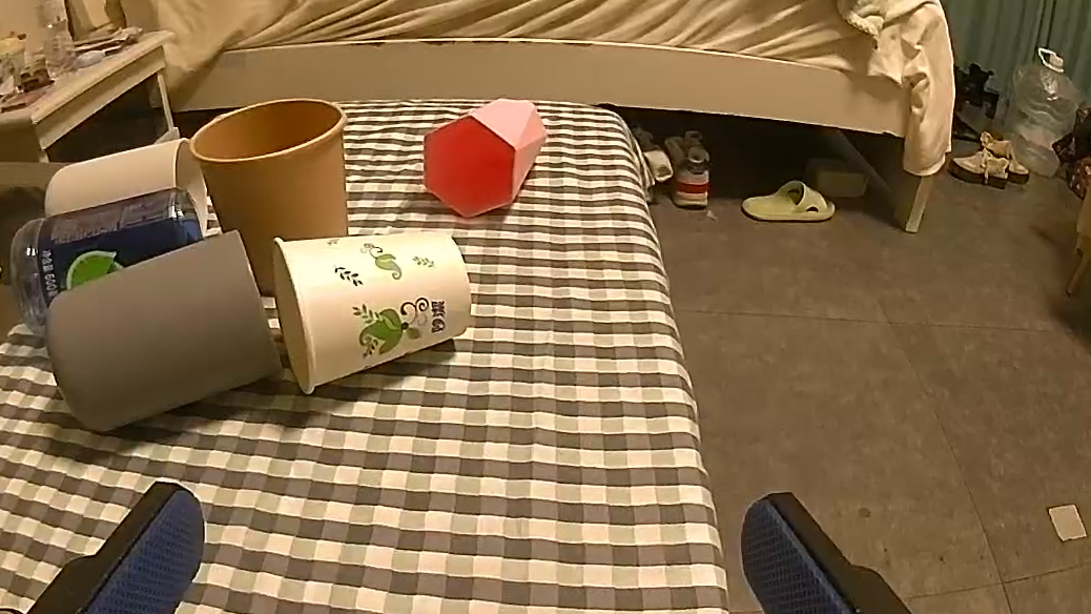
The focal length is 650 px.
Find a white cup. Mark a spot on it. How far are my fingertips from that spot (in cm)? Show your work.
Where the fingertips would meet: pixel (480, 482), depth ≈ 12.9 cm
White cup: pixel (362, 302), depth ≈ 27.1 cm
Ahead = object depth - fingertip depth = 27.1 - 12.9 = 14.2 cm
Right of the fingertips ≈ -4.9 cm
Down from the fingertips ≈ -3.7 cm
Total distance = √(ahead² + right² + down²) = √(14.2² + (-4.9)² + (-3.7)²) = 15.5 cm
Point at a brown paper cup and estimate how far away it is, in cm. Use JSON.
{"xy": [274, 164], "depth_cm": 31.0}
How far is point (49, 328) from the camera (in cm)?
24.2
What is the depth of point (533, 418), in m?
0.283
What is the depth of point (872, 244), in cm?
133.8
